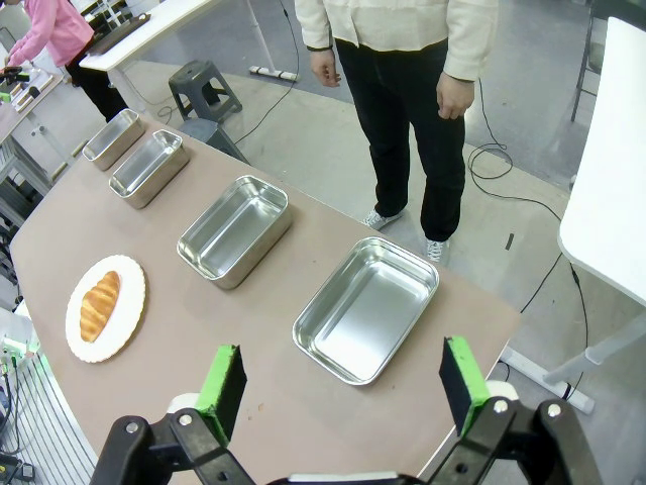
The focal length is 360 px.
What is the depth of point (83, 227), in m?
0.759
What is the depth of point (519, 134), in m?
1.755
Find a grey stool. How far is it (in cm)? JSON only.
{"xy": [192, 81], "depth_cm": 193.5}
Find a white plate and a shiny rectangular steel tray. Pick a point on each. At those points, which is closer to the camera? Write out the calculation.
White plate: pixel (124, 318), depth ≈ 57.9 cm
Shiny rectangular steel tray: pixel (359, 317), depth ≈ 50.5 cm
Depths: 50.5 < 57.9
Answer: shiny rectangular steel tray
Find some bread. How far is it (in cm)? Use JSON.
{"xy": [99, 300], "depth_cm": 58.5}
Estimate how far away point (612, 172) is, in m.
0.525
